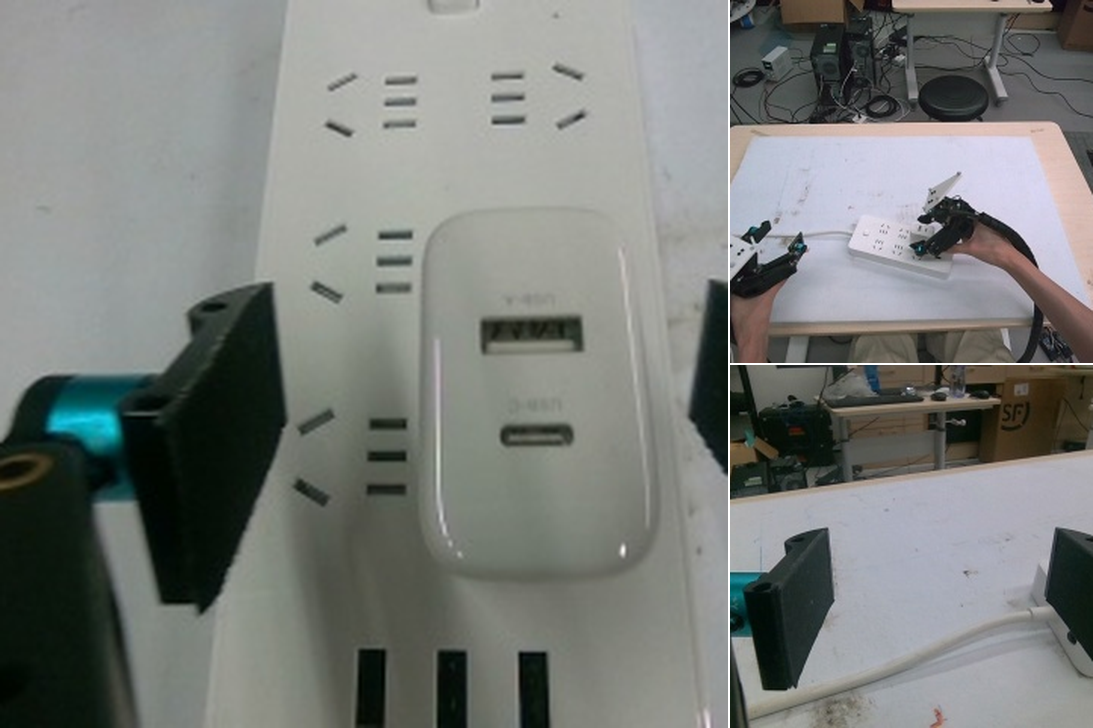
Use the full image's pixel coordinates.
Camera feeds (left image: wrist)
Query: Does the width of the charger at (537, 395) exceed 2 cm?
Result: Yep
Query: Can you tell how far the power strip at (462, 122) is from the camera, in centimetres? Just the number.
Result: 15.2
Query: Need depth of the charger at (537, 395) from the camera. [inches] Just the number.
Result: 4.9
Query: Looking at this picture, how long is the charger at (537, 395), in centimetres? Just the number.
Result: 7.4
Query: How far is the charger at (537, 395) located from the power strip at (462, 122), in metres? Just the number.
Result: 0.069
